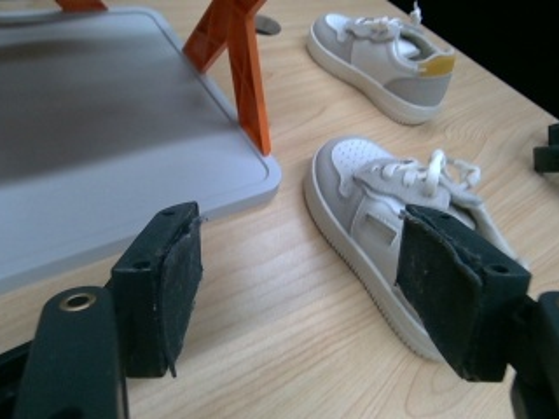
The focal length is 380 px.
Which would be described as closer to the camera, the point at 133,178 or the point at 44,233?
the point at 44,233

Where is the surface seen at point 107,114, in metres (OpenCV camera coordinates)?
(-0.126, -0.070, 0.271)

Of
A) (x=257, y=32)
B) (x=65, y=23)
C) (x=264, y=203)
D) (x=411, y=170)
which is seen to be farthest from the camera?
(x=257, y=32)

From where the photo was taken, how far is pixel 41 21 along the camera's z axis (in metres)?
0.320

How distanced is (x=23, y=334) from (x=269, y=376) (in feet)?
0.403

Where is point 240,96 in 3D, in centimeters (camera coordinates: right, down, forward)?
(-2.9, -8.3, 27.9)

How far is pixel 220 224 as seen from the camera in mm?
245

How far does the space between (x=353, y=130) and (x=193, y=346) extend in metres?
0.236

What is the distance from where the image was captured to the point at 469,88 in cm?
45.2

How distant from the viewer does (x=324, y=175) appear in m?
0.255

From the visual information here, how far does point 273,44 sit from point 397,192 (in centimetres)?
26.6

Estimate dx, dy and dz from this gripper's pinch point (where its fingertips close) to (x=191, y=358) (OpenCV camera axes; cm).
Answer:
(-5.0, 6.8, 7.6)

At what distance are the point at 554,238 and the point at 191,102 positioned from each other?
31.6 cm

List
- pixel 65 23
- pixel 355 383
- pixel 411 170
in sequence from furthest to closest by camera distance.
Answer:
pixel 65 23 > pixel 411 170 > pixel 355 383

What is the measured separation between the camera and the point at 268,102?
13.43 inches

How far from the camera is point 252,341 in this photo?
0.665 ft

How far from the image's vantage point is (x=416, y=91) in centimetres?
34.5

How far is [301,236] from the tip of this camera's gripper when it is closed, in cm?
14.1

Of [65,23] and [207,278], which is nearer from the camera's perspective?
[207,278]

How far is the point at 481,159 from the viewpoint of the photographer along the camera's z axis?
1.192 feet

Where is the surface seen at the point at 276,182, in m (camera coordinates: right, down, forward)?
(-0.002, -0.019, 0.264)

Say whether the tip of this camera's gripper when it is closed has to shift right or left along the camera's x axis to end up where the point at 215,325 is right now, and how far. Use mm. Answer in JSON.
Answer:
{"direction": "left", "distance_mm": 39}

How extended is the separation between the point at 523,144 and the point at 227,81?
12.17 inches

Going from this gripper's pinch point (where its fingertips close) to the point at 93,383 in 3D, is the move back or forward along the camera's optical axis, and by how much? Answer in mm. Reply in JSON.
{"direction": "back", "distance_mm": 66}

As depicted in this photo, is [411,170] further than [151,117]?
No

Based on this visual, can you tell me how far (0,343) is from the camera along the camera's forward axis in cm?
17.3
